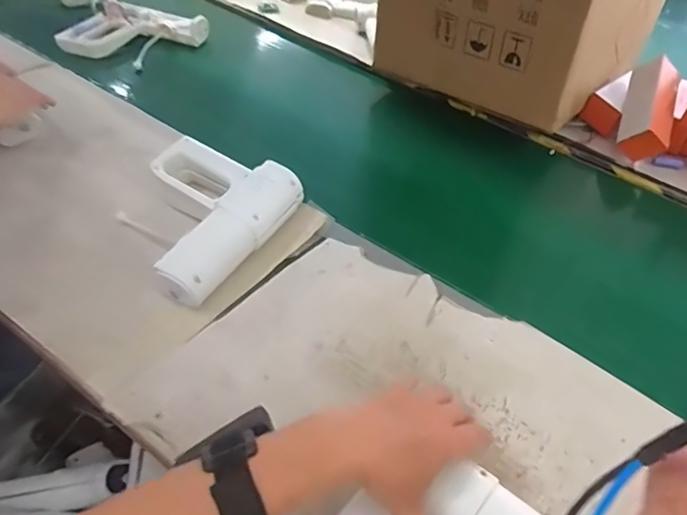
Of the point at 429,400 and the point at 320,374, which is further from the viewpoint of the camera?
the point at 320,374

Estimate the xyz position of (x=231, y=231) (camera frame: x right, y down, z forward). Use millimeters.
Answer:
(-129, -31, 655)

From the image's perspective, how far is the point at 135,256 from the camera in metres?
0.73

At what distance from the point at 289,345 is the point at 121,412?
0.17 meters

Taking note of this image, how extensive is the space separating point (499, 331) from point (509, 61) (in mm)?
458

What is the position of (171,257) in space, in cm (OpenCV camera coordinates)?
(-18.8, 0.0, 62.5)

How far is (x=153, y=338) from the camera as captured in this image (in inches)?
24.75

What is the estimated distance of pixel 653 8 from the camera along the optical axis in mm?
966

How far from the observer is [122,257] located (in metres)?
0.72

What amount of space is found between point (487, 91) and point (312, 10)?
1.876 ft

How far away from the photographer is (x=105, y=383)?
0.58 m

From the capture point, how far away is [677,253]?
3.117 ft

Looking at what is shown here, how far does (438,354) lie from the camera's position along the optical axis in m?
0.57

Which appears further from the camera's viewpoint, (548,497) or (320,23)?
(320,23)

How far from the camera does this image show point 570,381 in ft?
1.74

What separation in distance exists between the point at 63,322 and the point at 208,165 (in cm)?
27.1

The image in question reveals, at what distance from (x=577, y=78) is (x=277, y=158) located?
0.83 meters

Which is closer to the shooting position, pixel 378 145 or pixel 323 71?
pixel 378 145

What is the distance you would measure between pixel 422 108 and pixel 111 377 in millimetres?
797

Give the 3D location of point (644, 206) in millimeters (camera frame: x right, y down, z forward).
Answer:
(589, -100, 949)

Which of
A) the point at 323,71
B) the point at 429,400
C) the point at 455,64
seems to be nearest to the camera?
the point at 429,400

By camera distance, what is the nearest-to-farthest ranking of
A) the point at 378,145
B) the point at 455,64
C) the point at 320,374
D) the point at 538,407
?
1. the point at 538,407
2. the point at 320,374
3. the point at 455,64
4. the point at 378,145

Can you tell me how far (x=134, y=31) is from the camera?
3.774ft
